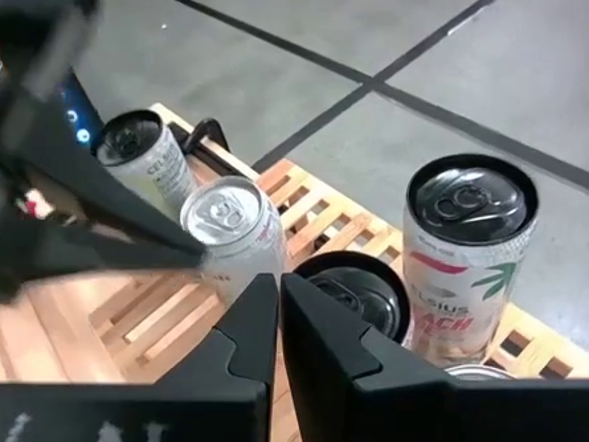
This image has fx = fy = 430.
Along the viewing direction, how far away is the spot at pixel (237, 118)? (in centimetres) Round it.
211 cm
